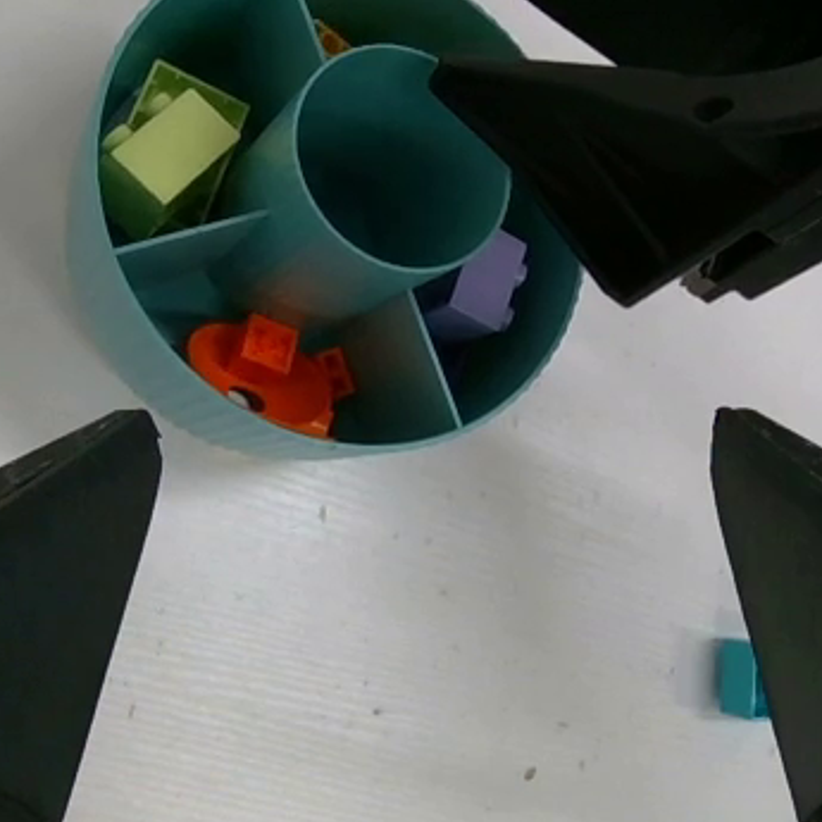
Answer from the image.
> If the round teal dish at 232,22 were picked up and set down at the small teal lego at 739,689, which way would it have moved across the image: left or right?
right
> Which direction, right or left, would a robot push the round teal dish at 232,22 to get it to the lilac lego at 475,313?
right
> Which way does the small teal lego at 739,689 have to go in the picture to reach the lilac lego at 475,313? Up or down?
up
> Toward the small teal lego at 739,689, does the round teal dish at 232,22 need to move up or down in the image?
down
